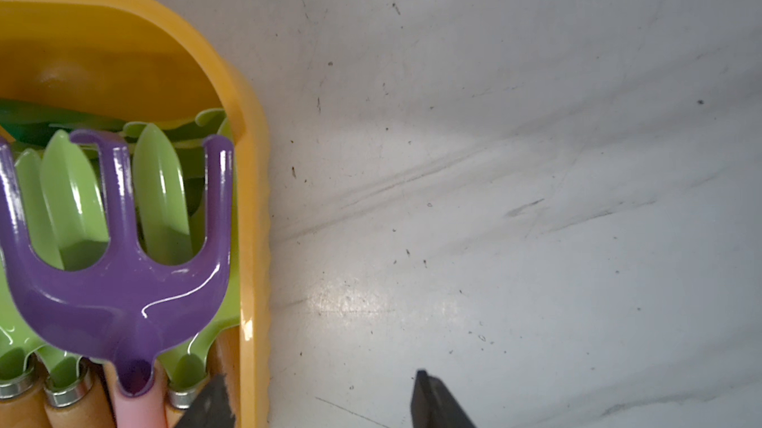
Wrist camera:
Tell me how the hand must move, in its own frame, to be at the pink handle at column 141, row 412. Tell me briefly. -> That's 7.4 cm left, 5.4 cm down and 3.3 cm forward.
